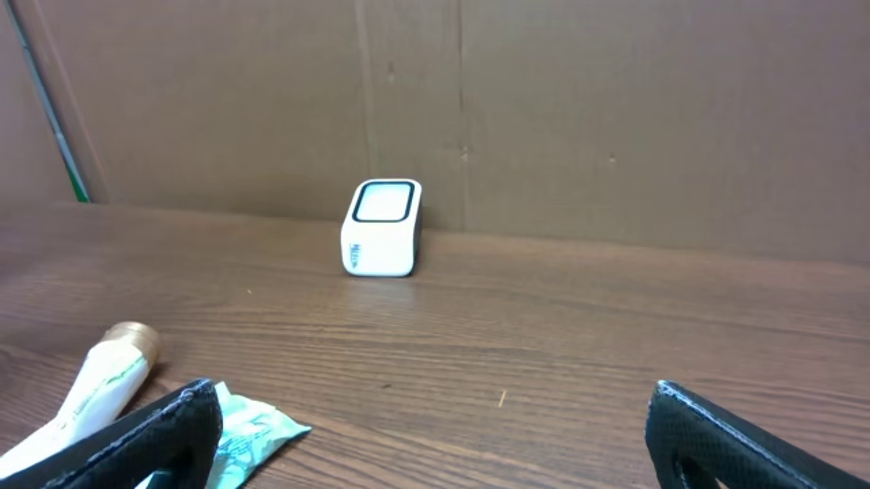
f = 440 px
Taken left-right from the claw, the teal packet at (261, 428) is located 119 millimeters left.
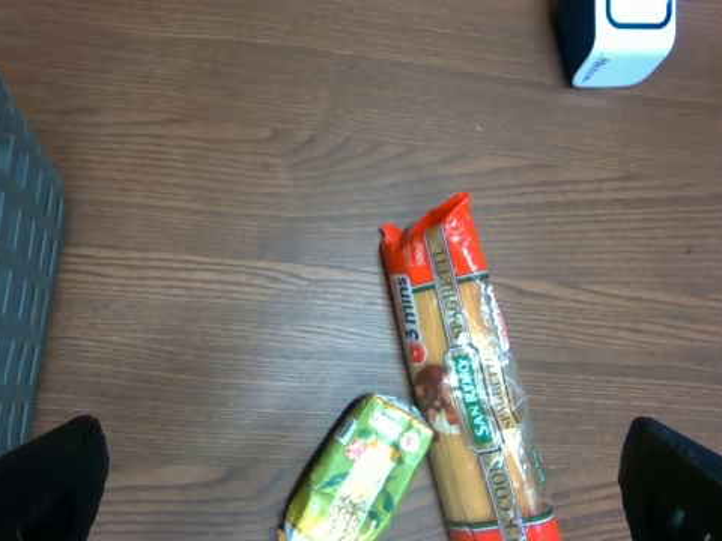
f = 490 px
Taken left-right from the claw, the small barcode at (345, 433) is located 7 millimeters left.
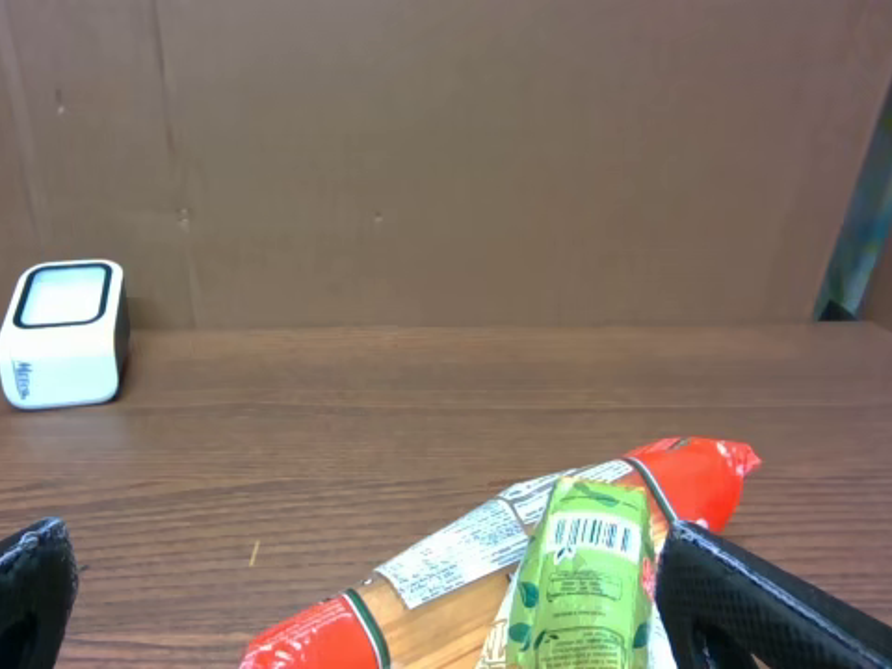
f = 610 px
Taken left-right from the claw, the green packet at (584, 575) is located 81 millimeters right.
